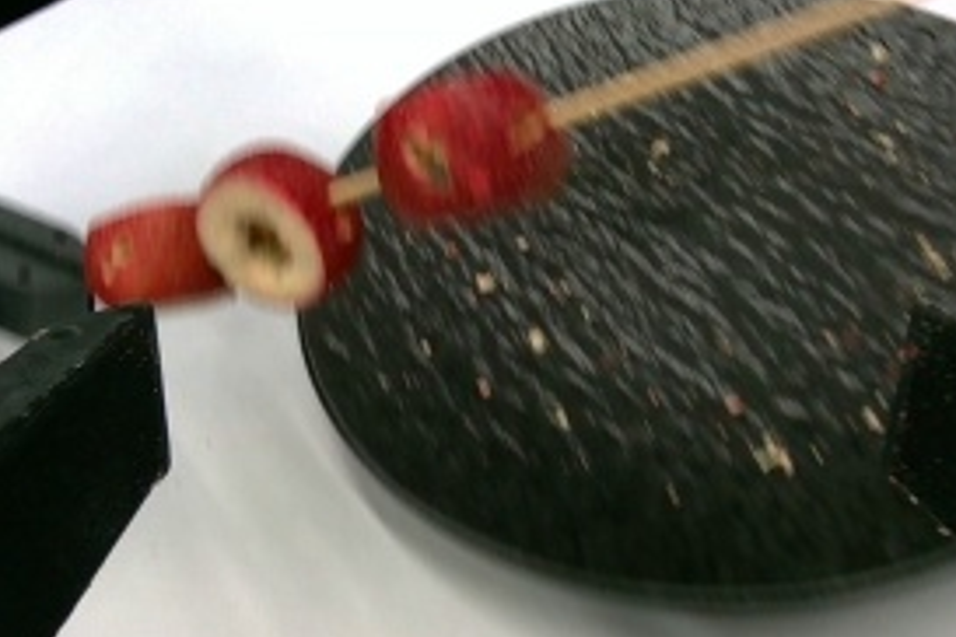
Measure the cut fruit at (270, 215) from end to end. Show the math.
True size ~ 2.8 cm
Edges: (233, 165), (327, 291)
Size in the image = sqrt((327 - 233)**2 + (291 - 165)**2) = 157 px
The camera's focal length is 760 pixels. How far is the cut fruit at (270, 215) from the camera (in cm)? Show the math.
Distance = focal length * true size / size in the image = 760 * 2.8 / 157 = 13.6 cm
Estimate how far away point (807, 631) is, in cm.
14.8
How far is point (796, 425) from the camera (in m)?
0.162
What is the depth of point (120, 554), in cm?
19.6
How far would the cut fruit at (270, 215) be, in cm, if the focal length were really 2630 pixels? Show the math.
Distance = focal length * true size / size in the image = 2630 * 2.8 / 157 = 46.9 cm
